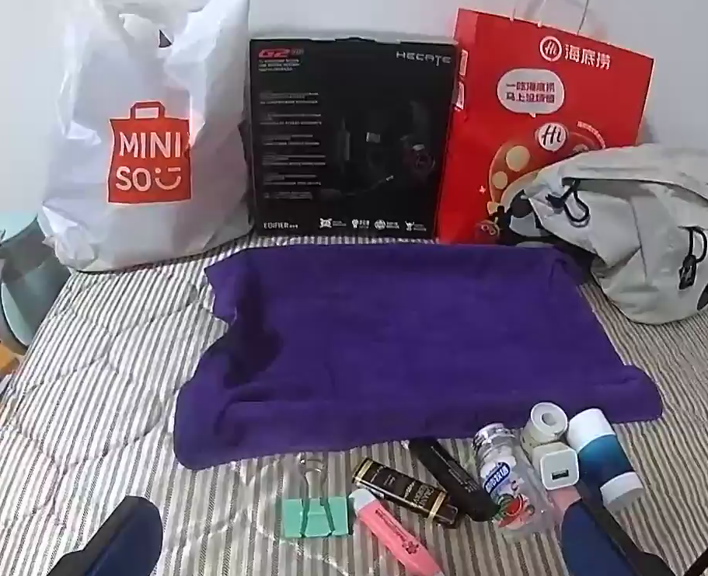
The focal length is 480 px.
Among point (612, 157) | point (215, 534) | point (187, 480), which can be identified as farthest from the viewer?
point (612, 157)

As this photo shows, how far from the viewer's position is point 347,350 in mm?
404

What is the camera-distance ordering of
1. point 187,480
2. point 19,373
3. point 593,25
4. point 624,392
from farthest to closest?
point 593,25 > point 19,373 > point 624,392 > point 187,480

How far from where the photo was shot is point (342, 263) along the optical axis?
1.571ft

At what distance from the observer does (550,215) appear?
1.555 feet

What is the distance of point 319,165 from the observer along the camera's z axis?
1.678 feet

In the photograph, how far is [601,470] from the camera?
284 mm

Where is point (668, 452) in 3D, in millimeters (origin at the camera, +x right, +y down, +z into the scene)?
(269, 129, 323)

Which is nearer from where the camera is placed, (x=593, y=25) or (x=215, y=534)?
(x=215, y=534)

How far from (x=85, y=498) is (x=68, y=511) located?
0.02 metres

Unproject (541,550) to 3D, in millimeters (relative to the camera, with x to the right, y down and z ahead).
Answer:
(125, 169, 261)

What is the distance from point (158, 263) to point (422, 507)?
1.309ft

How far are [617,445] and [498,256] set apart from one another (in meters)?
0.24

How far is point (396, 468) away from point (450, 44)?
0.41m

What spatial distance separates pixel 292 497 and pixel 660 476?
11.48 inches

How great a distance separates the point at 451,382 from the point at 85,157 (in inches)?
16.48

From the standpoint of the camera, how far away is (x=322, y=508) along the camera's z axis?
285 millimetres

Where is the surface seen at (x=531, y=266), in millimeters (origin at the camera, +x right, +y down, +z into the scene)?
(190, -27, 490)

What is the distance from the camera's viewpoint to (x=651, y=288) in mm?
427

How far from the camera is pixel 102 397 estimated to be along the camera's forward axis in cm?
35.7

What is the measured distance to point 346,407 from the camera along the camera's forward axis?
0.32 meters

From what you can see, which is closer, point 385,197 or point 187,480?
point 187,480

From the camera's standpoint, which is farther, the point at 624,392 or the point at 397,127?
the point at 397,127
